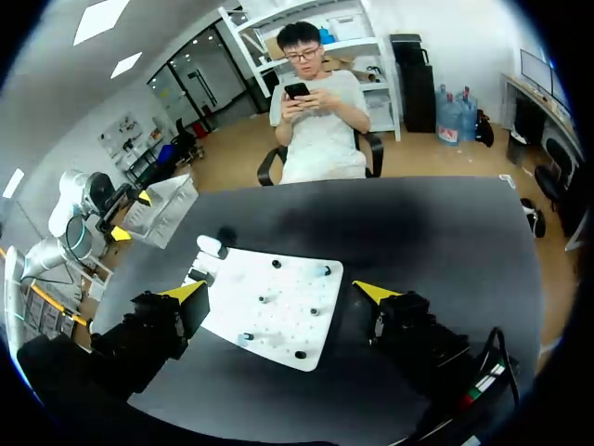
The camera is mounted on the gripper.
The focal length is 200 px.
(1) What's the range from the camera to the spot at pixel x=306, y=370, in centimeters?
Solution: 18.5 cm
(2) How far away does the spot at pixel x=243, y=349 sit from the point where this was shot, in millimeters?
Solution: 233 mm
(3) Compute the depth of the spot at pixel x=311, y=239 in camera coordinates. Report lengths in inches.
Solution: 12.7 in
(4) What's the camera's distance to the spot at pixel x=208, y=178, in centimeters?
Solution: 244.4 cm
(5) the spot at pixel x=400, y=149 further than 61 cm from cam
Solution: yes
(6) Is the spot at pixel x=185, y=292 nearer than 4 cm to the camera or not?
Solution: no
